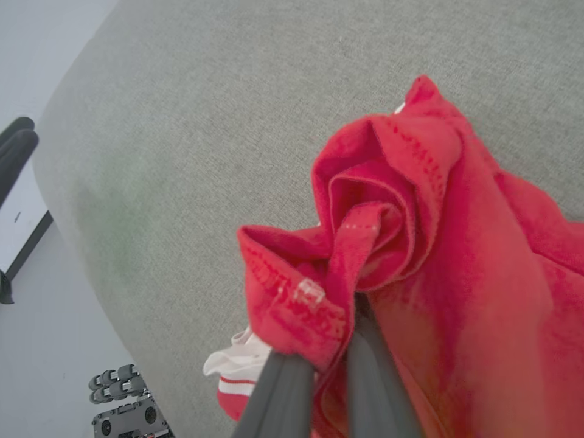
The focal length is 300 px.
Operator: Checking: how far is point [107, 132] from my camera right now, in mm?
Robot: Close to 316 mm.
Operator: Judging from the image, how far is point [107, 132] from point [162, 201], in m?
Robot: About 0.129 m apart.
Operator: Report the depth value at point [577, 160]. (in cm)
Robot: It's about 11.9 cm away.
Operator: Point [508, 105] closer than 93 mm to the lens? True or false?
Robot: false
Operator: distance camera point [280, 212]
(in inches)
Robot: Approximately 7.3 in.
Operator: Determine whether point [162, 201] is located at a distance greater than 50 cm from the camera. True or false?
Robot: false
